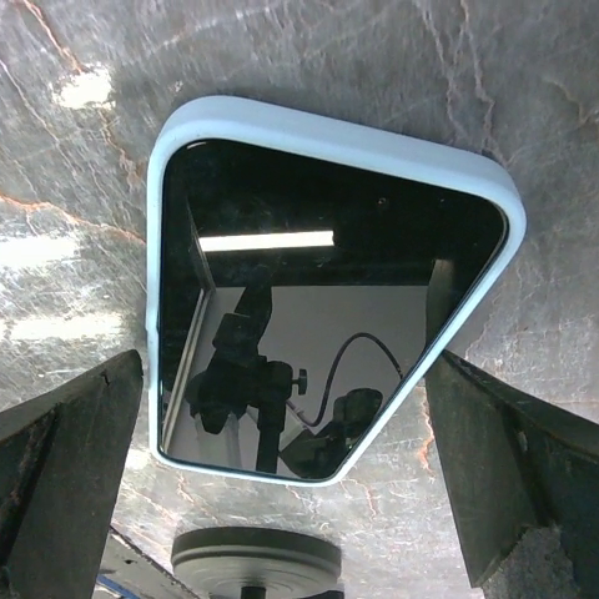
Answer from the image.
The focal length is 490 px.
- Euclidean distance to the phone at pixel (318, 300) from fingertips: 38 millimetres
